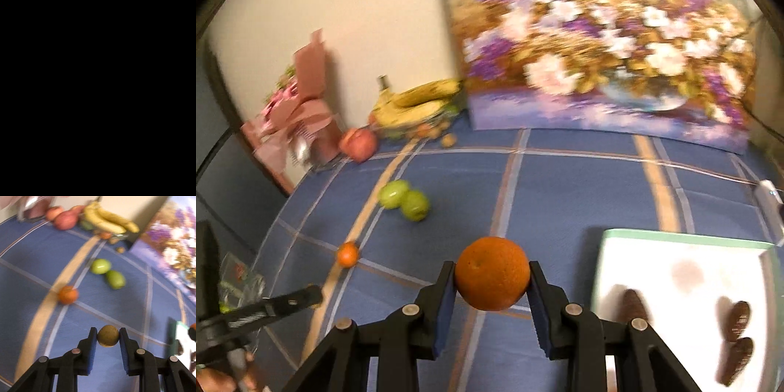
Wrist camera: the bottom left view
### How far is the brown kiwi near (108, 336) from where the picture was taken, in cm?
10.9

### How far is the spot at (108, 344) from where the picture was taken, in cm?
10.9

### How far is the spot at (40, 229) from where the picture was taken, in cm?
28.9

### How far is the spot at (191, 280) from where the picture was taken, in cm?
38.4

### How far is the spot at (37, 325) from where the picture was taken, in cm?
17.0

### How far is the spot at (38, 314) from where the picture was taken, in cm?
18.1

